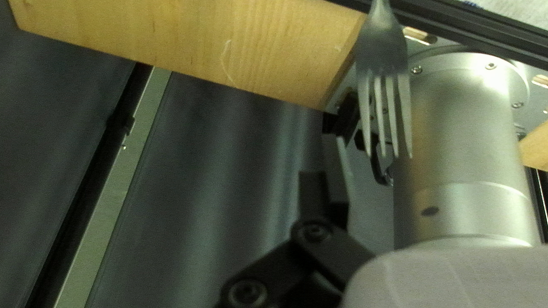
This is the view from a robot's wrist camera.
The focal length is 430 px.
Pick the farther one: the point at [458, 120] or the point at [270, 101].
point at [270, 101]
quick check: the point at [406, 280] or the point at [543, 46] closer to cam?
point at [406, 280]
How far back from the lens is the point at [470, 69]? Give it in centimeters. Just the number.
33.1
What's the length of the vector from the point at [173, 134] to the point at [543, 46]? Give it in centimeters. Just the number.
45.8
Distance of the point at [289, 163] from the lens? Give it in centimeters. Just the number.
63.2
